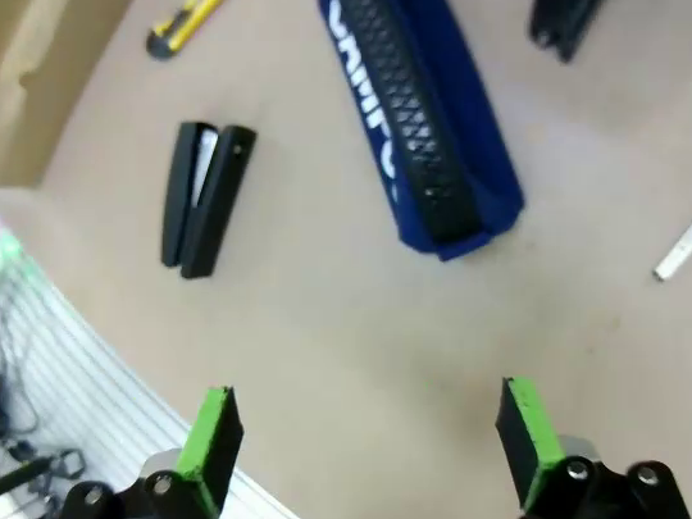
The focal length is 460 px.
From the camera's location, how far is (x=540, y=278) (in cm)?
29.1

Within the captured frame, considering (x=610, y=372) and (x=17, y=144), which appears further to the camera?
(x=17, y=144)

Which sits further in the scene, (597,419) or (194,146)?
(194,146)

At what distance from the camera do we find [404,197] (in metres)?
0.244

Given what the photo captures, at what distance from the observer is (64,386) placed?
24.57 inches

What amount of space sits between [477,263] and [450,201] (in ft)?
0.286

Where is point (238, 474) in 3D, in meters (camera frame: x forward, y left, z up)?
(0.541, 0.136, -0.273)

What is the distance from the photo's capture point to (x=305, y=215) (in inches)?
13.22

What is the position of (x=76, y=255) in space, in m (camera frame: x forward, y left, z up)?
(0.411, 0.267, 0.006)

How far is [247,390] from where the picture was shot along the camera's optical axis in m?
0.364

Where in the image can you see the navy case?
(423,126)

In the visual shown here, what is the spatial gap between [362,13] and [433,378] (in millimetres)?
239

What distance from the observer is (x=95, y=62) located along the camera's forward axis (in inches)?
15.10

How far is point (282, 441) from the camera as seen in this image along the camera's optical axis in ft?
1.178

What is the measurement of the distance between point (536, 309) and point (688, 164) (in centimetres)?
15.0

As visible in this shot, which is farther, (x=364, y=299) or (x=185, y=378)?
(x=185, y=378)

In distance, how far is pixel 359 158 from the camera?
320 mm

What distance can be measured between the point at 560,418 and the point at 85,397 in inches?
25.15
